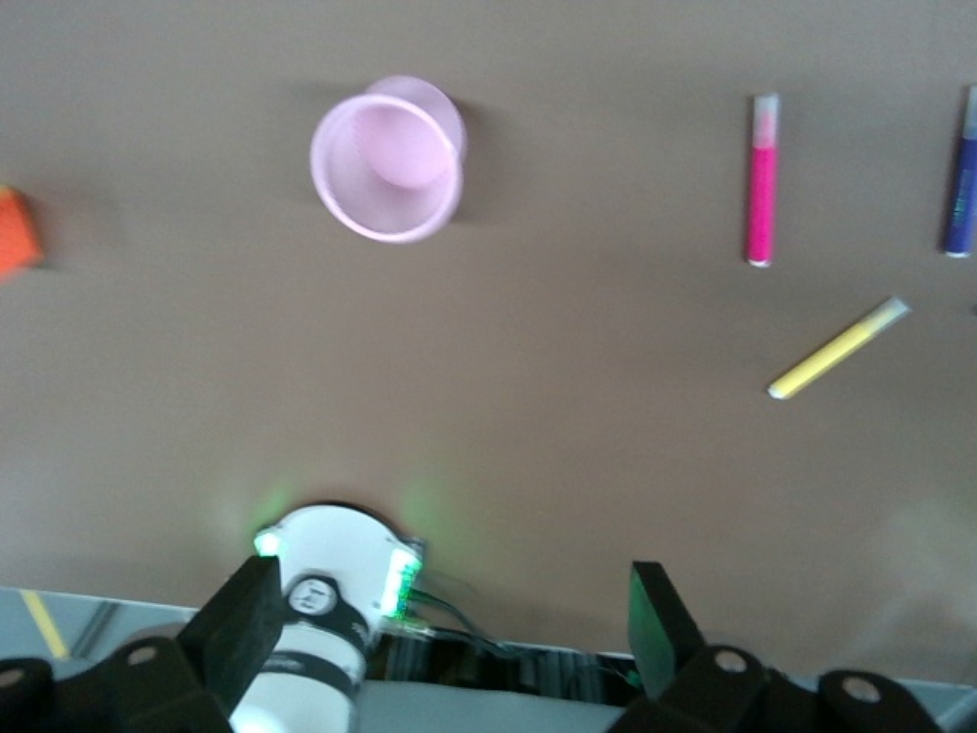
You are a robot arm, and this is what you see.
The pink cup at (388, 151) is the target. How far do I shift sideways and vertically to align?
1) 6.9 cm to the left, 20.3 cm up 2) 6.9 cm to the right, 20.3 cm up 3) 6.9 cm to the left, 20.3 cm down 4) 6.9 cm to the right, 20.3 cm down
1)
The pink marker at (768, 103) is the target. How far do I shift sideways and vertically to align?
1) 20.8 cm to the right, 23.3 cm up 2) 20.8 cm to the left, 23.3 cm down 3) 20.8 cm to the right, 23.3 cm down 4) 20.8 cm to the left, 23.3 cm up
1)
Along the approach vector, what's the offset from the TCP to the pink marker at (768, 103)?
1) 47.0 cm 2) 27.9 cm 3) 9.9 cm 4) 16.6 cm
2)
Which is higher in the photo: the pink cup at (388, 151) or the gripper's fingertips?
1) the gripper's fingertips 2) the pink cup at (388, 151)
2)
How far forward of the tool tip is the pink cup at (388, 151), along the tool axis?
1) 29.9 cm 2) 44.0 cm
1)
